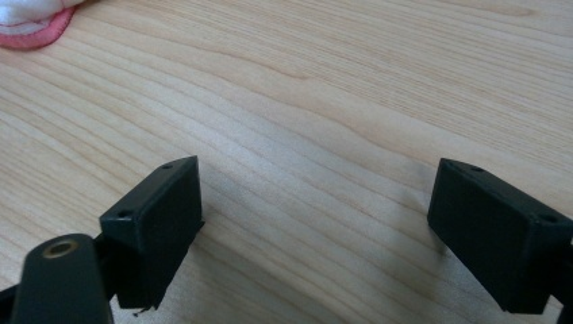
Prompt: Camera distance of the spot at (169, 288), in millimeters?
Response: ~92 millimetres

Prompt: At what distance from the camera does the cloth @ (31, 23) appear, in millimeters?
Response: ~138 millimetres

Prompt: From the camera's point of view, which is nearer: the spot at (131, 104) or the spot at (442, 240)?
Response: the spot at (442, 240)

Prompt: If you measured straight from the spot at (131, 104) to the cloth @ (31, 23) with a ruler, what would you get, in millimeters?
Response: ~69 millimetres

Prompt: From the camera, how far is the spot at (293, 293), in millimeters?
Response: ~90 millimetres

